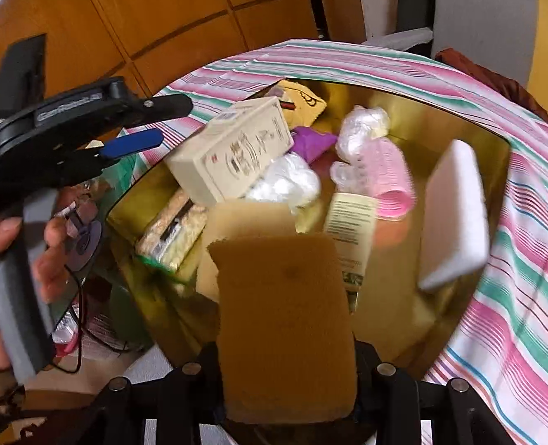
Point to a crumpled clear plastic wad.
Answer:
[363,128]

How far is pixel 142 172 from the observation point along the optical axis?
0.337 m

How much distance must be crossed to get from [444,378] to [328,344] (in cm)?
9.8

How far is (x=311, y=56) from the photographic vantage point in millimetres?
470

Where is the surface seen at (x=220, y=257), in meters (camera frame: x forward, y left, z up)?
(0.093, 0.020, -0.013)

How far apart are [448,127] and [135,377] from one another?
408 mm

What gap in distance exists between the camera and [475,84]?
266 millimetres

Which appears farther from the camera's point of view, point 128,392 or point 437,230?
point 437,230

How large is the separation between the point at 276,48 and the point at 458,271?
71.5 cm

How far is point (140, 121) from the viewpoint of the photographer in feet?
0.452

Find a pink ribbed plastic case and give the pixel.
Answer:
(388,175)

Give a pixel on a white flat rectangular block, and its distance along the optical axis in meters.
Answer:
[456, 213], 0.115 meters

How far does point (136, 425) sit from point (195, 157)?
0.504 feet

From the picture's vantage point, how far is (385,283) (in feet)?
0.503

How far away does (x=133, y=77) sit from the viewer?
1.909 ft

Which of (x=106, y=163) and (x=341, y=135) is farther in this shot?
(x=341, y=135)

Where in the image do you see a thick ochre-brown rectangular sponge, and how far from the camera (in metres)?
[286, 328], 0.078 metres

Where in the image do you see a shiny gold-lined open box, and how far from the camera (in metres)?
[433,130], 0.195 metres

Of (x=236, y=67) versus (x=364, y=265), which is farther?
(x=236, y=67)

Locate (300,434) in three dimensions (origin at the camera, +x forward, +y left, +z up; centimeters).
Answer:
(10.8, -1.4, -12.1)

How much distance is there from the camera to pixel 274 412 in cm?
6.3

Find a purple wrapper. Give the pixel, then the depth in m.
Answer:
(313, 142), 0.228 m

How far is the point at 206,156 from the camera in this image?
16.6cm
